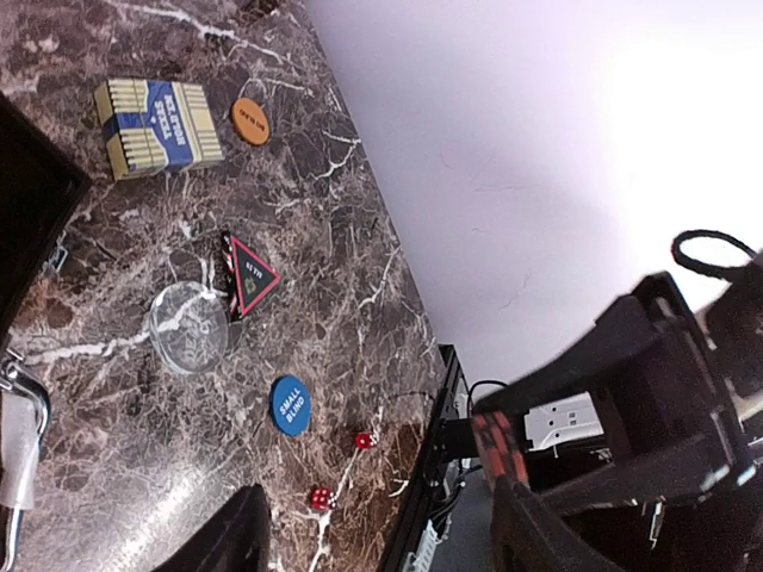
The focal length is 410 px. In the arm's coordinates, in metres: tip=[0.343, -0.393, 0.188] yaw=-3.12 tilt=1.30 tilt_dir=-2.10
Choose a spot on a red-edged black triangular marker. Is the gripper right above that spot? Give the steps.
Red-edged black triangular marker: pixel (258, 279)
Where the gripper would land: (94, 477)
Gap right in the image ≈ 0.090 m
Gap up in the image ≈ 0.165 m
Image right, in the arm's axes = (cos(yaw), sin(yaw)) = (cos(-3.12), sin(-3.12)) = (-1.000, -0.022)
Image up, in the arm's axes = (-sin(yaw), cos(yaw)) = (0.022, -1.000)
Move = gap right × image right + gap up × image up = 0.090 × (-1.000, -0.022) + 0.165 × (0.022, -1.000) = (-0.086, -0.167) m
New position = tip + move = (0.343, -0.393) + (-0.086, -0.167) = (0.257, -0.560) m
Length of the move = √((-0.086)² + (-0.167)²) = 0.188 m
Lined up (within 0.02 m)? 0.188 ≥ 0.02, so no
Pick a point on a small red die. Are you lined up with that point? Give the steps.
Small red die: pixel (324, 499)
Where the gripper would land: (94, 477)
Gap right in the image ≈ 0.194 m
Gap up in the image ≈ 0.008 m (measured in the arm's xy plane; from this camera angle, the point appears below the landing spot)
Image right, in the arm's axes = (cos(yaw), sin(yaw)) = (cos(-3.12), sin(-3.12)) = (-1.000, -0.022)
Image up, in the arm's axes = (-sin(yaw), cos(yaw)) = (0.022, -1.000)
Move = gap right × image right + gap up × image up = 0.194 × (-1.000, -0.022) + 0.008 × (0.022, -1.000) = (-0.194, -0.012) m
New position = tip + move = (0.343, -0.393) + (-0.194, -0.012) = (0.149, -0.405) m
Length of the move = √((-0.194)² + (-0.012)²) = 0.194 m
Lined up (within 0.02 m)? 0.194 ≥ 0.02, so no
